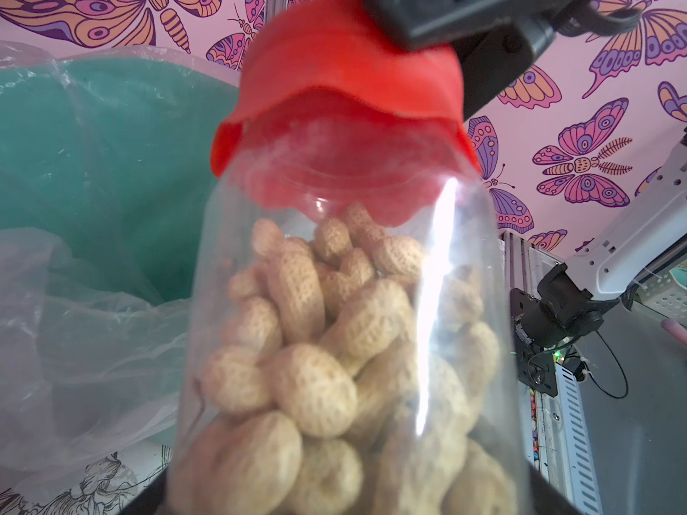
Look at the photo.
Input: Which is nearer in depth, point x=509, y=234 or point x=655, y=45?
Output: point x=655, y=45
Input: In this image, is point x=530, y=229 over 1000 mm away from the camera? (Y/N)
Output: N.
Input: Measured from the camera, is point x=118, y=81 farther than point x=16, y=455? (Y/N)
Output: Y.
Input: I'd like the distance from the camera to point x=494, y=131. Give it in mm. Roughly is fine.
Output: 612
Input: Quick one: depth of point x=590, y=111? Give it in mm. Roughly is fine.
Output: 536
Input: For the log: distance between point x=494, y=131 and point x=590, y=111? Give it in mm. Roughly is fine.
Output: 166
